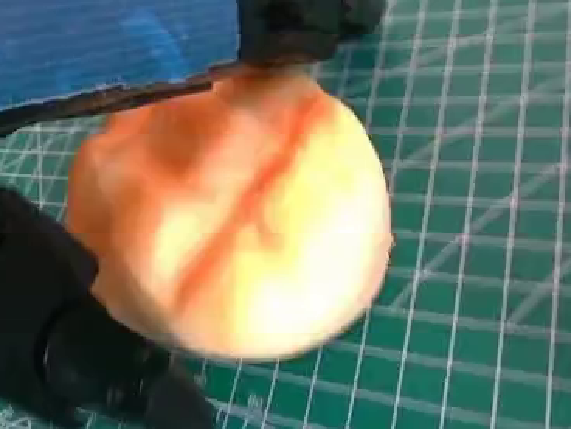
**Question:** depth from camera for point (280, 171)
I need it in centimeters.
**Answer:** about 12.3 cm

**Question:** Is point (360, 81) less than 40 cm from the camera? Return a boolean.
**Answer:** true

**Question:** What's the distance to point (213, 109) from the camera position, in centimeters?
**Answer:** about 12.6 cm

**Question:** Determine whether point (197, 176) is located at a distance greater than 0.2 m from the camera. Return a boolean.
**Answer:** false

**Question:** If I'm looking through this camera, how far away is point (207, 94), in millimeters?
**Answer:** about 128 mm

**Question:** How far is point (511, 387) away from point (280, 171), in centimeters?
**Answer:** about 6.4 cm

